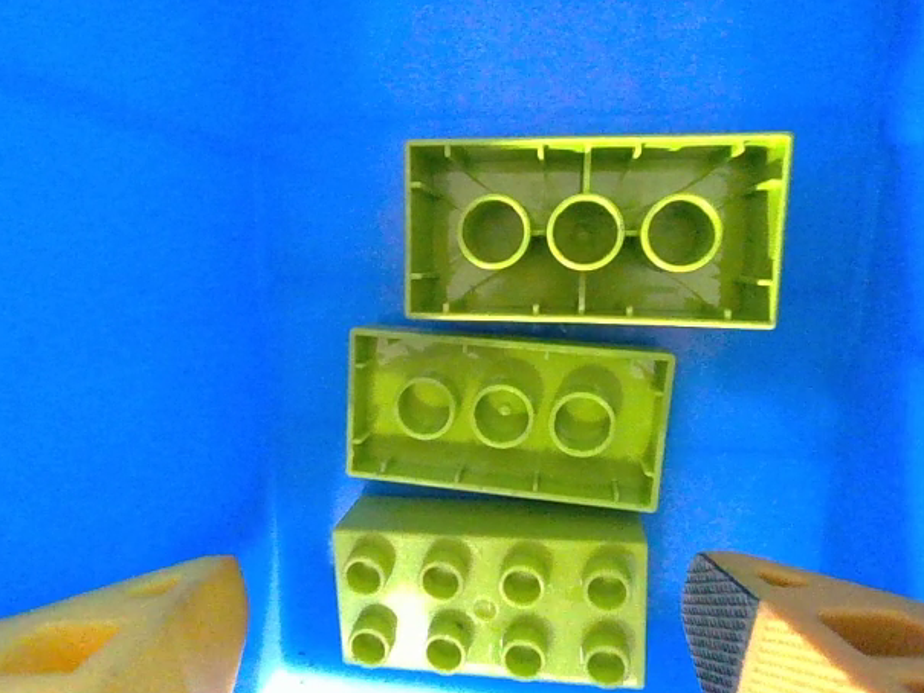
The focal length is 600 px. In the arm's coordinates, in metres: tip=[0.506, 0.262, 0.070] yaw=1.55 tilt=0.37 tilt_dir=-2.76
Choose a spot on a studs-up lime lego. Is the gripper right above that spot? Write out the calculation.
Studs-up lime lego: pixel (492, 611)
Where the gripper would land: (488, 514)
Error right in the image ≈ 0.000 m
Error up in the image ≈ -0.020 m
Image right, in the arm's axes = (cos(yaw), sin(yaw)) = (cos(1.55), sin(1.55)) = (0.021, 1.000)
Image up, in the arm's axes = (-sin(yaw), cos(yaw)) = (-1.000, 0.021)
Move = error right × image right + error up × image up = 0.000 × (0.021, 1.000) + (-0.020) × (-1.000, 0.021) = (0.020, 0.000) m
Goal = tip + move = (0.506, 0.262) + (0.020, 0.000) = (0.526, 0.262) m
Distance to move = √(0.020² + 0.000²) = 0.02000 m
Lined up (within 0.02 m)? 0.02000 ≥ 0.02, so no
